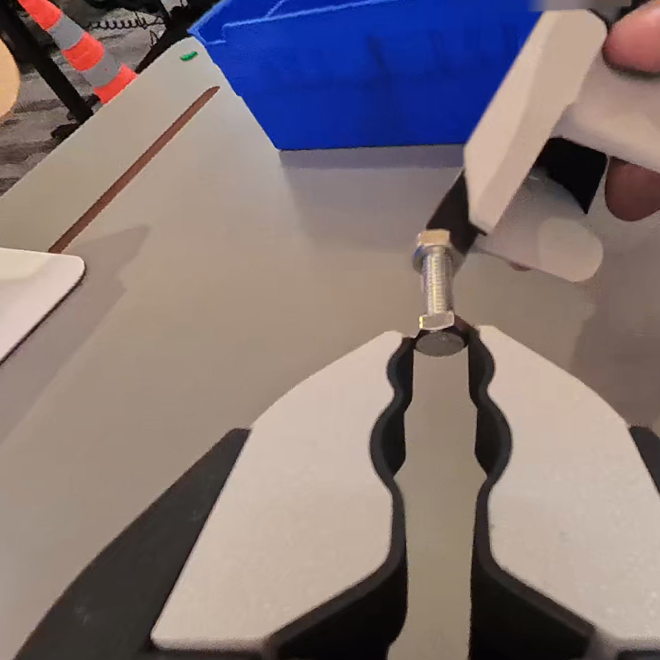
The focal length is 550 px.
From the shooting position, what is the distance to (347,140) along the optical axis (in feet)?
1.500

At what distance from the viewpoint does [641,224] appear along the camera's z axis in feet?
0.918

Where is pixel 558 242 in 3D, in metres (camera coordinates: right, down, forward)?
(0.083, -0.031, 0.187)

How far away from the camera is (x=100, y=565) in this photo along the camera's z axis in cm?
7.7

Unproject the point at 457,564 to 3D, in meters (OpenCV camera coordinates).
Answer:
(0.052, 0.093, 0.205)

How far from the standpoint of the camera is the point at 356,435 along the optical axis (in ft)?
0.303

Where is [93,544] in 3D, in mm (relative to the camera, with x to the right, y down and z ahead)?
(-110, 107, 295)

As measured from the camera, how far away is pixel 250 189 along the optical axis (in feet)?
1.578

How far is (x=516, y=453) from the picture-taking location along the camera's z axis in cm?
8.3

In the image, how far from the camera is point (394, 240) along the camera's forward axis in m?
0.361

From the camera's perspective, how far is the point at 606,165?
18.8 centimetres

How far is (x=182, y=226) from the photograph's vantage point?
48.4cm
